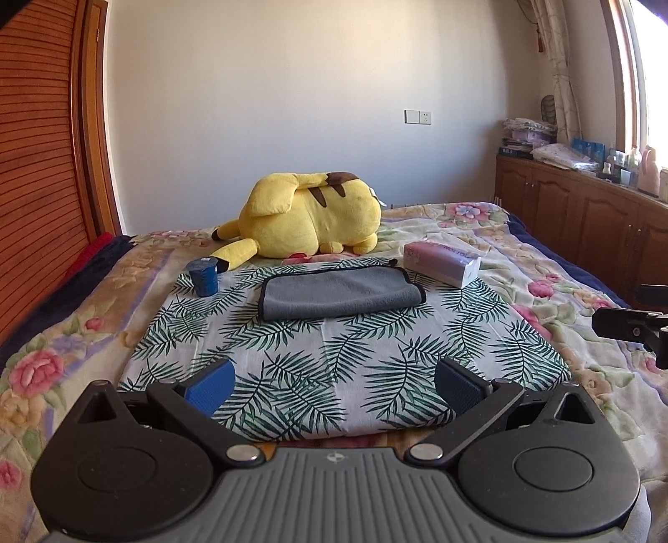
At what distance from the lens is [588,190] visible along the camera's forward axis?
1050 millimetres

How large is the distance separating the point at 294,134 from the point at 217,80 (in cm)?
58.4

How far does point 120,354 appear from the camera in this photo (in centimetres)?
44.8

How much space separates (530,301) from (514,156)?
58.64 inches

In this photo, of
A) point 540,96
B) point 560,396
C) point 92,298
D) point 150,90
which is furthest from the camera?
point 540,96

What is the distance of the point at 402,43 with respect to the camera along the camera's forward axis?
4.544 feet

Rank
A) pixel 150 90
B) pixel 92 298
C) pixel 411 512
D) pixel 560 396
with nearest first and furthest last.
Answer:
1. pixel 411 512
2. pixel 560 396
3. pixel 92 298
4. pixel 150 90

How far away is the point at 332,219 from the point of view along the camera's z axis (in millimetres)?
805

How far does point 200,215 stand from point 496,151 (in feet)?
6.45

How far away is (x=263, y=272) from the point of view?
0.70 m

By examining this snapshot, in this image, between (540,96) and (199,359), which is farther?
(540,96)

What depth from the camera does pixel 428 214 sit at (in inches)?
43.44

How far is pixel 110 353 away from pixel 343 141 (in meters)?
1.62

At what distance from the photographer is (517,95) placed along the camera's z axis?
1547 millimetres

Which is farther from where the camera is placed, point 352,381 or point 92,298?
point 92,298

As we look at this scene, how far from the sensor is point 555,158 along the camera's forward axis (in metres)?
1.25

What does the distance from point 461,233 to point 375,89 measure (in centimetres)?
114.4

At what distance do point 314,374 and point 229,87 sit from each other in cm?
171.2

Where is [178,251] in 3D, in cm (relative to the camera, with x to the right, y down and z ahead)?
(-48.1, -11.7, 84.8)

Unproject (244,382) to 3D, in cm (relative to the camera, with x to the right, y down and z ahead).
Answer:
(-12.3, 12.4, 38.9)

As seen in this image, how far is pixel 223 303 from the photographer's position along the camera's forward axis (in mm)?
577

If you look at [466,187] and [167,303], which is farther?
[466,187]

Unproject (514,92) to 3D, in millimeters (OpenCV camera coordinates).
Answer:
(1203, -1346, 1538)
